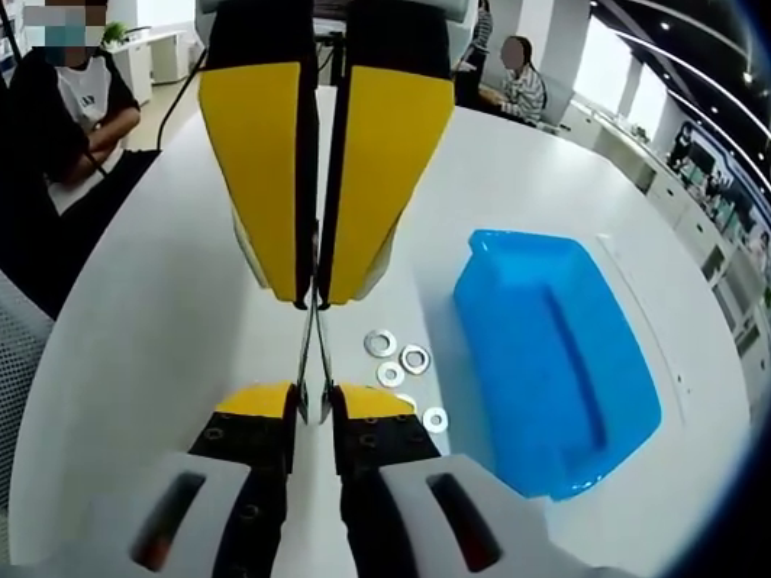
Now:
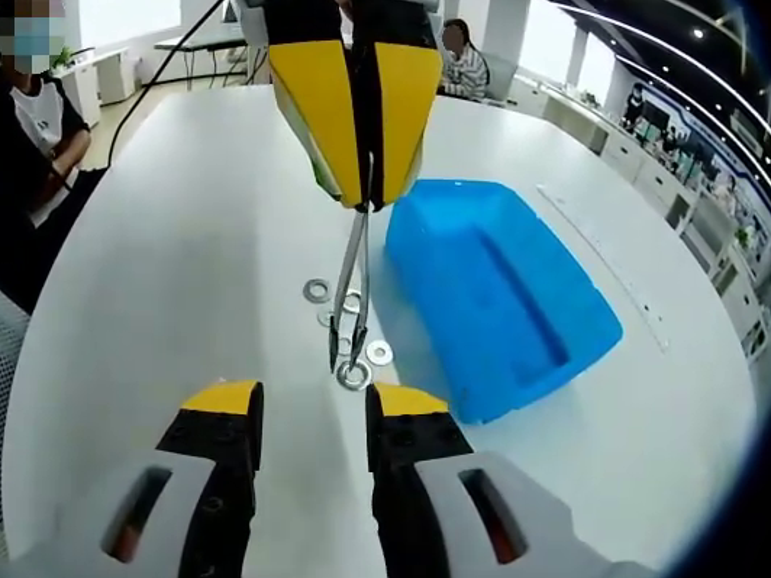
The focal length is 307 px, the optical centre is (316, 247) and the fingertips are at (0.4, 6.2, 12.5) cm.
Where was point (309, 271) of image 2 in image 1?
[371, 319]
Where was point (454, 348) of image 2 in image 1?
[508, 423]
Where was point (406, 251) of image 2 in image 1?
[474, 306]
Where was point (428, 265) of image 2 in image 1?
[493, 325]
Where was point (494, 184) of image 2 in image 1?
[568, 241]
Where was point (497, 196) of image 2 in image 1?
[570, 254]
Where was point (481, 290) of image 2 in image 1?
[541, 359]
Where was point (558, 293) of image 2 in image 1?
[613, 371]
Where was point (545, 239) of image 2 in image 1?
[610, 308]
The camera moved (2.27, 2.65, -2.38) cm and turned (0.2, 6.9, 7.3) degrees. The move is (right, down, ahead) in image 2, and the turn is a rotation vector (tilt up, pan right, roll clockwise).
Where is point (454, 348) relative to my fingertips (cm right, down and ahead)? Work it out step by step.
In image 1: (508, 423)
Lens distortion: too large to triangulate
Depth ≈ 14.5 cm
Right of the camera ≈ 7.3 cm
Down from the camera ≈ 5.4 cm
Offset = (right, down, depth) - fingertips = (7.3, 5.4, 14.5) - (0.4, 6.2, 12.5) = (6.9, -0.8, 2.0) cm
Would closing now pinch that exact spot? no
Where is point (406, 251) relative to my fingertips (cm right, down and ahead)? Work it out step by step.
In image 1: (474, 306)
Lens distortion: too large to triangulate
Depth ≈ 20.0 cm
Right of the camera = (x - centre x) · depth / focal length = (406 - 316) · 20.0 / 307 = 5.9 cm
Down from the camera = (y - centre y) · depth / focal length = (251 - 247) · 20.0 / 307 = 0.3 cm
Offset = (right, down, depth) - fingertips = (5.9, 0.3, 20.0) - (0.4, 6.2, 12.5) = (5.5, -5.9, 7.5) cm
Would closing now pinch that exact spot? no
